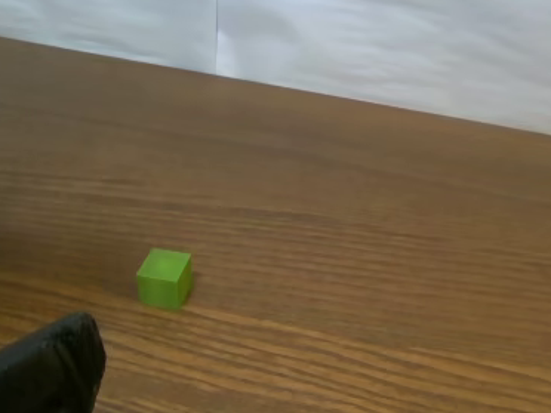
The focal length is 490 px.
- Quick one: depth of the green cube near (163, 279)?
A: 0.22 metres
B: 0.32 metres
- B
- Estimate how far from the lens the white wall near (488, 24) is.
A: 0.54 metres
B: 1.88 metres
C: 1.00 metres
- A
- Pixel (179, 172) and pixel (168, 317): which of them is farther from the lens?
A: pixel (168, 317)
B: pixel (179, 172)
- B
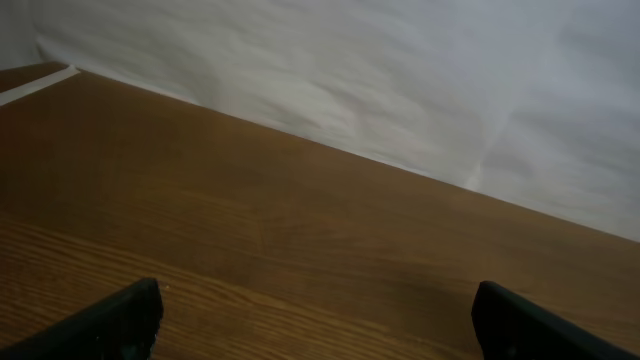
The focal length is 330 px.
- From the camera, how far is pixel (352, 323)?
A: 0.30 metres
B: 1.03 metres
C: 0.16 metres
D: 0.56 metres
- A
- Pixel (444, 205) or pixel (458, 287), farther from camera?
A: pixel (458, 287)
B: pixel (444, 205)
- B
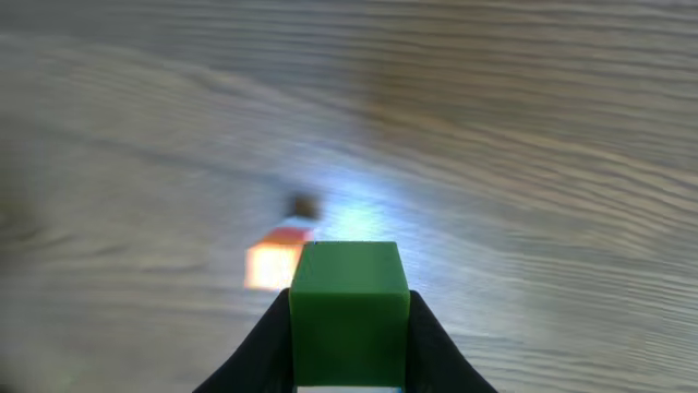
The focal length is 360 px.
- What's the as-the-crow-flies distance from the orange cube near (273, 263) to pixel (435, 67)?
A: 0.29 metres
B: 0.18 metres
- B
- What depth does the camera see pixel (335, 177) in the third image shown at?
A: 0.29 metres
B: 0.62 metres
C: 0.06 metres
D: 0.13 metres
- A
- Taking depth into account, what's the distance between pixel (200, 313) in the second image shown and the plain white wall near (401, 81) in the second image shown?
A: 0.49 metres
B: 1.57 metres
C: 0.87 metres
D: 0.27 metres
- A
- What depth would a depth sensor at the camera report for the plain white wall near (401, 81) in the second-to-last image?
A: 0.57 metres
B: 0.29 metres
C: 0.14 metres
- A
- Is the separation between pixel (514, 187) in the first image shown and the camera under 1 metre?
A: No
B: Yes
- B
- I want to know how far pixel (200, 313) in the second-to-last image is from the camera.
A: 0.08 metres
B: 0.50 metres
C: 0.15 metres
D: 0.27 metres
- D
